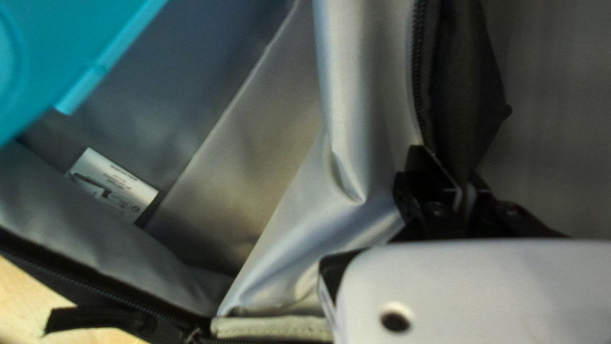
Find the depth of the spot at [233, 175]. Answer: The spot at [233, 175] sits about 23.7 cm away.
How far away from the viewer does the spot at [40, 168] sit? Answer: About 18.2 cm.
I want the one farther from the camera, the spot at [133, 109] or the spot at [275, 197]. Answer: The more distant is the spot at [275, 197].
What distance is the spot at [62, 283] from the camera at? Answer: The depth is 14.1 cm.
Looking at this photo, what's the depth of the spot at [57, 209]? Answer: Estimated at 16.5 cm.
